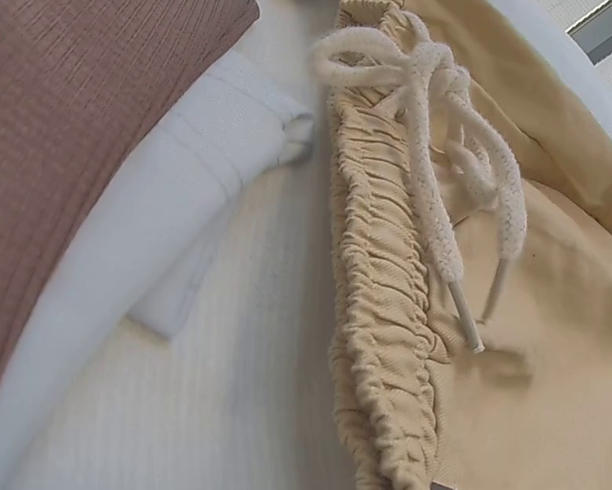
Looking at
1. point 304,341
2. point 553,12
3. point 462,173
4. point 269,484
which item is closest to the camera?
point 269,484

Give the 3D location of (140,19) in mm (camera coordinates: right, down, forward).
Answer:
(-42, -54, 91)

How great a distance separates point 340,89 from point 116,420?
0.10m

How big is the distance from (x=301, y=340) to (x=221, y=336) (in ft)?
0.07

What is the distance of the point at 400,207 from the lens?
104mm

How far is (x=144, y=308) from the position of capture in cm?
8.7

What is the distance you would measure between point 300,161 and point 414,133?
0.04 meters

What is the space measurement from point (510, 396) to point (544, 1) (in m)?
1.45

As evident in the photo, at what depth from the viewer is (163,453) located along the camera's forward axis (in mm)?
76

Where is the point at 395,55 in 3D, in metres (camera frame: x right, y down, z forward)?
(0.026, -0.059, 0.118)

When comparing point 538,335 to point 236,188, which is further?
point 538,335

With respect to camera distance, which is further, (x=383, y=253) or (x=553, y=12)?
(x=553, y=12)

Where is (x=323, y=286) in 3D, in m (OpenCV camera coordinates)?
(0.005, 0.012, 0.117)

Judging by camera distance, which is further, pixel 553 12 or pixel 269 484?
pixel 553 12

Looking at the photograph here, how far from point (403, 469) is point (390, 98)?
0.10 m

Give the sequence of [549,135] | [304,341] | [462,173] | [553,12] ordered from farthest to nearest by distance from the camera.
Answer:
[553,12] → [549,135] → [462,173] → [304,341]

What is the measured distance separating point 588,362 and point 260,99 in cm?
18.0

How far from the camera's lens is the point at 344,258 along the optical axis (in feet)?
0.30

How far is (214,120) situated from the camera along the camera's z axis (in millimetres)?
106

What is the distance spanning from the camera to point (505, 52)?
0.18 meters

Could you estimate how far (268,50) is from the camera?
0.488 feet

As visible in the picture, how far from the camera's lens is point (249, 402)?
91 millimetres

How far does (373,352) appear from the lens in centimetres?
8.0
